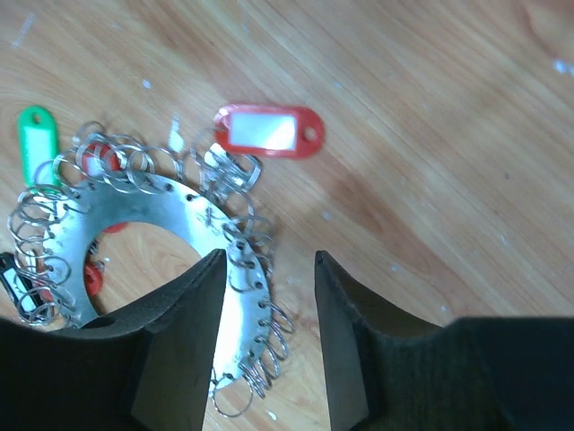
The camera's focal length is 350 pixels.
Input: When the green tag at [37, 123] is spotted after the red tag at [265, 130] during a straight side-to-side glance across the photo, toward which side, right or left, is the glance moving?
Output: left
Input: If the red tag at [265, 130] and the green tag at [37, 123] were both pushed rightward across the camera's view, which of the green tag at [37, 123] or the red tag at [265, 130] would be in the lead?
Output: the red tag
